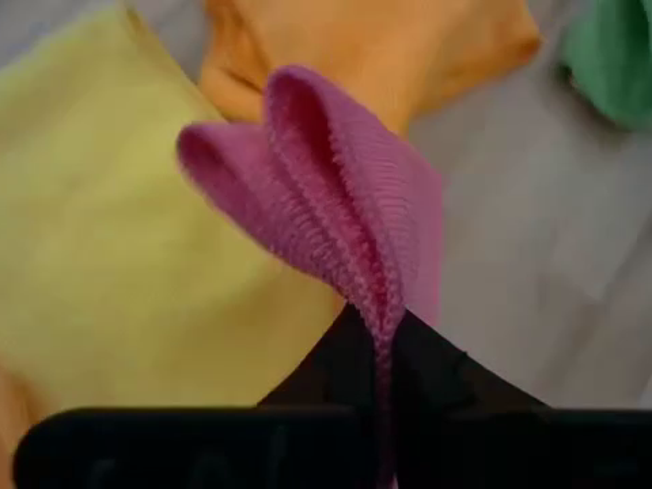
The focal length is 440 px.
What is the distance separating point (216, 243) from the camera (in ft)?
0.63

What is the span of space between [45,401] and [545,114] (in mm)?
299

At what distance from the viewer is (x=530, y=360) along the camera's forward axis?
0.780 feet

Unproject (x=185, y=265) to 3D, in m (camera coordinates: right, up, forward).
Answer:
(-0.060, -0.009, 0.188)

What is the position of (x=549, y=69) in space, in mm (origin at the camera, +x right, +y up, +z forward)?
(144, 112, 279)

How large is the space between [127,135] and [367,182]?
0.442ft

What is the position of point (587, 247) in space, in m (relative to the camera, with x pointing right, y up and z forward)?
(0.157, -0.002, 0.259)

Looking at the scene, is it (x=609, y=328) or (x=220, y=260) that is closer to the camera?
(x=220, y=260)

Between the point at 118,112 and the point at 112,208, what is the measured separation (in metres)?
0.04

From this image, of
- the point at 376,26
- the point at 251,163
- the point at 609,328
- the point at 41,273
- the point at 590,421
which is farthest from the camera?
the point at 609,328

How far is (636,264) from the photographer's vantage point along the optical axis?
0.866 ft

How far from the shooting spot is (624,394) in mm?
246

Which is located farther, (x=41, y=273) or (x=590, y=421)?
(x=41, y=273)

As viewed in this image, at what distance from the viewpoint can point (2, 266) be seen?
0.17 meters

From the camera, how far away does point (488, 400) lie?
0.06 m

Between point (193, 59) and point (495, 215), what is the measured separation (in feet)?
0.61

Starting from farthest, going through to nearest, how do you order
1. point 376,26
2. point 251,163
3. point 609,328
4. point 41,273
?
point 609,328
point 376,26
point 41,273
point 251,163

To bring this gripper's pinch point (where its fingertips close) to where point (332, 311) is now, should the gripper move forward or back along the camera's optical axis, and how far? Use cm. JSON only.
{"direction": "forward", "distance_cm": 9.4}

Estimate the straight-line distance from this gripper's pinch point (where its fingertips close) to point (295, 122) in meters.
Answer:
0.06

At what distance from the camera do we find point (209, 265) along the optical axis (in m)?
0.19

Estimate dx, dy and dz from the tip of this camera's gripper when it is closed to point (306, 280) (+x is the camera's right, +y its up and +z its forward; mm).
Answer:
(-22, 4, 91)

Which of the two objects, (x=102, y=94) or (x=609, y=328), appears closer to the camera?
(x=102, y=94)

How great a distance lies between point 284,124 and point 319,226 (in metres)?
0.03

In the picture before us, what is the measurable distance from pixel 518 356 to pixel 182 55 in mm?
240

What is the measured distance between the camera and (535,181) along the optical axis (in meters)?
0.26

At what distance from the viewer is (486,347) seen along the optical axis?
0.23m

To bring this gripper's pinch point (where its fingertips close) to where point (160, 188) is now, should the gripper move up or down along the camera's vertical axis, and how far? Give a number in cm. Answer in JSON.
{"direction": "up", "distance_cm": 4.4}
